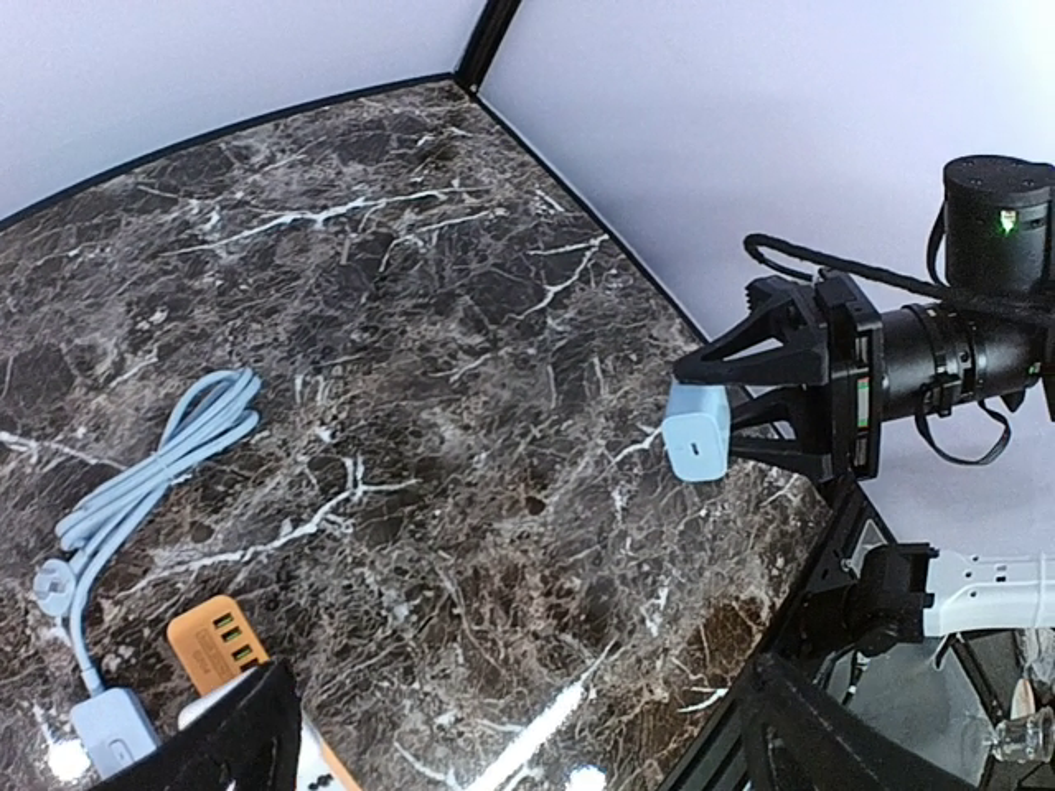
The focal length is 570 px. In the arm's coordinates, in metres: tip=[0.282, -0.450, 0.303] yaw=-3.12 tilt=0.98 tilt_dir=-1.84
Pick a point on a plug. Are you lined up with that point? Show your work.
Plug: at (111, 724)
Spot straight below the gripper: (348, 679)
Error right in the picture ≈ -0.147 m
Error up in the picture ≈ -0.051 m
Picture right, in the arm's axes = (cos(yaw), sin(yaw)) = (cos(-3.12), sin(-3.12)) = (-1.000, -0.022)
Picture up, in the arm's axes = (-sin(yaw), cos(yaw)) = (0.022, -1.000)
Move = error right × picture right + error up × picture up = -0.147 × (-1.000, -0.022) + (-0.051) × (0.022, -1.000) = (0.146, 0.054) m
New position = tip + move = (0.282, -0.450) + (0.146, 0.054) = (0.428, -0.396) m
Distance to move = √(0.146² + 0.054²) = 0.156 m
Lined up (within 0.02 m)? 0.156 ≥ 0.02, so no
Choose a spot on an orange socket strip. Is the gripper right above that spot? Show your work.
Orange socket strip: at (215, 641)
Spot straight below the gripper: (348, 679)
Error right in the picture ≈ -0.086 m
Error up in the picture ≈ 0.013 m
Picture right, in the arm's axes = (cos(yaw), sin(yaw)) = (cos(-3.12), sin(-3.12)) = (-1.000, -0.022)
Picture up, in the arm's axes = (-sin(yaw), cos(yaw)) = (0.022, -1.000)
Move = error right × picture right + error up × picture up = -0.086 × (-1.000, -0.022) + 0.013 × (0.022, -1.000) = (0.086, -0.011) m
New position = tip + move = (0.282, -0.450) + (0.086, -0.011) = (0.368, -0.461) m
Distance to move = √(0.086² + (-0.011)²) = 0.087 m
Lined up (within 0.02 m)? 0.087 ≥ 0.02, so no
